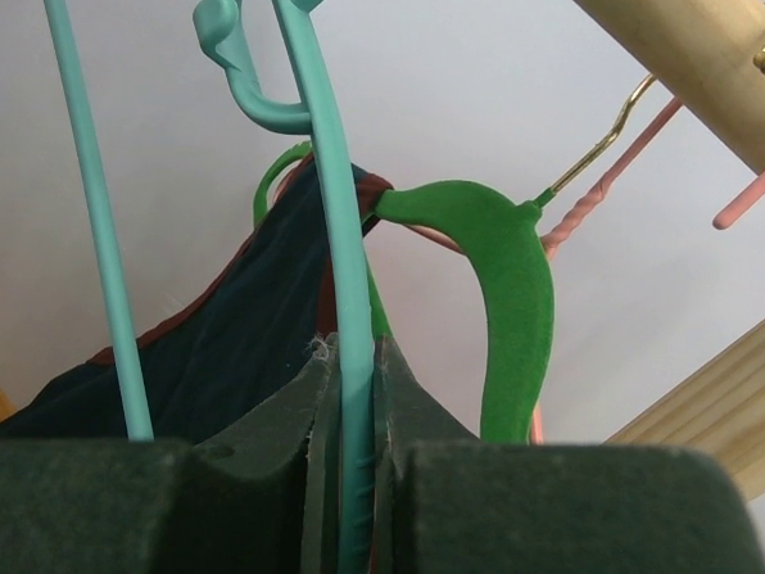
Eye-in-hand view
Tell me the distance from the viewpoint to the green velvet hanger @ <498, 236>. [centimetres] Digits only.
18.0

